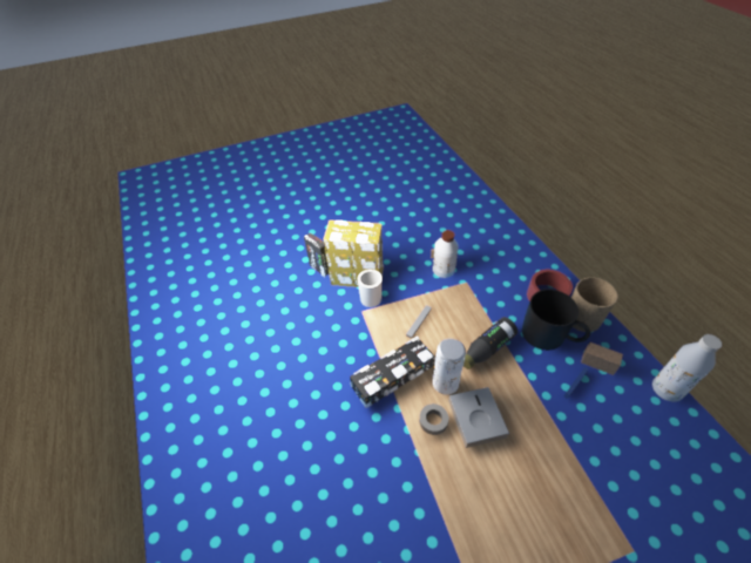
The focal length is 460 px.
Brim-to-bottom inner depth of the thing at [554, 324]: 3.6 in
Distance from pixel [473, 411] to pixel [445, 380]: 3.1 in
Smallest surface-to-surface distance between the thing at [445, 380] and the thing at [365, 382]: 0.8 in
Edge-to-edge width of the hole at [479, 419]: 1.6 in
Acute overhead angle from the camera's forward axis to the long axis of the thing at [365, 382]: 58°
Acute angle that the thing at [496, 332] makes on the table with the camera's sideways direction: 41°
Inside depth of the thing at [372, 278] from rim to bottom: 2.7 in
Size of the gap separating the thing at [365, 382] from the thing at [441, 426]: 2.7 in
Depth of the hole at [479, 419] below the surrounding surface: 0.3 in
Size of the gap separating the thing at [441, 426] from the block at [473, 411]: 0.6 in
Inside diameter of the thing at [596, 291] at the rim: 3.1 in
